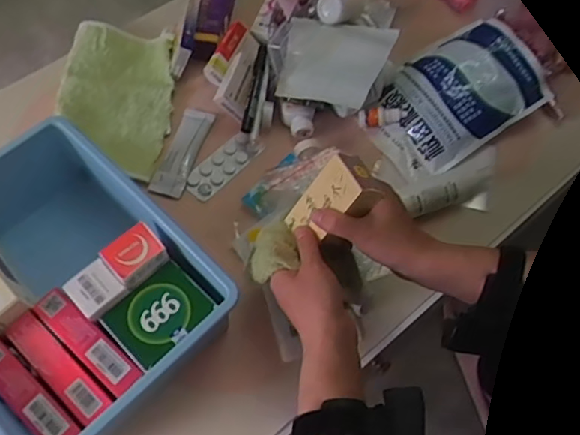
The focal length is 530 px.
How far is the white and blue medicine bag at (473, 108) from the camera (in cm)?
71.6
